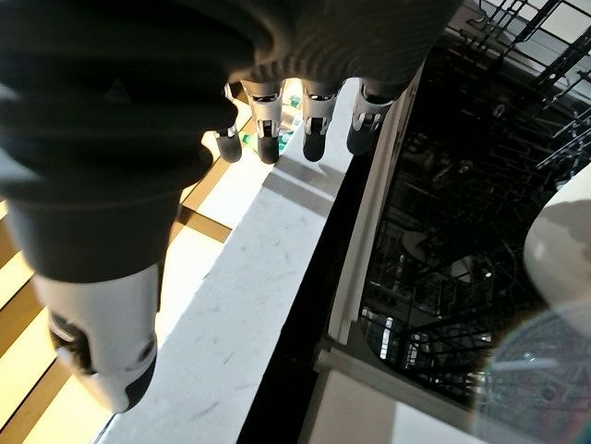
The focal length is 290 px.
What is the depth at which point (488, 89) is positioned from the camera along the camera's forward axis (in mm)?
478

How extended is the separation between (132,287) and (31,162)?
0.030 m

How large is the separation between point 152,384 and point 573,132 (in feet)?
1.758

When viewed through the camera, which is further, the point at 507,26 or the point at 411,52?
the point at 507,26

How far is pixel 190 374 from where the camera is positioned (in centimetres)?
9.7

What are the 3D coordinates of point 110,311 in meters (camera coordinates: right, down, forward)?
(-0.038, 0.017, 0.065)

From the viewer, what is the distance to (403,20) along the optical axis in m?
0.065

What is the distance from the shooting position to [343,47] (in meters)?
0.071

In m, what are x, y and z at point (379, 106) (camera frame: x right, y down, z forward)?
(0.043, -0.056, 0.127)

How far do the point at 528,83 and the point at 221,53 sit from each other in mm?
610

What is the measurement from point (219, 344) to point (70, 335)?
0.049 meters

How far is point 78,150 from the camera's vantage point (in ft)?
0.151

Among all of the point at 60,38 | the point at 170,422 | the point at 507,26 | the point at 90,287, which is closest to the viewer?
the point at 60,38

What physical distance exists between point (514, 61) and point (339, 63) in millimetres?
565

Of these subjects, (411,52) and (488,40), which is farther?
(488,40)

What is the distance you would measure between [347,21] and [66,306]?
0.085 meters

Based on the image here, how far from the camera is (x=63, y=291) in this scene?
59 millimetres

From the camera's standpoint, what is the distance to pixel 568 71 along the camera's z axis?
0.431 meters

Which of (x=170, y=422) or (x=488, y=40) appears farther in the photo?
(x=488, y=40)

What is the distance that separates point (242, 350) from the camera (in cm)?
10.5

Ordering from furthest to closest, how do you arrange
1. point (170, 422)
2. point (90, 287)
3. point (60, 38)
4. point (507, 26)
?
point (507, 26)
point (170, 422)
point (90, 287)
point (60, 38)

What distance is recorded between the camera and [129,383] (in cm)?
7.9

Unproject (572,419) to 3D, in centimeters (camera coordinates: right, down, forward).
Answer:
(14.2, 9.0, 13.9)
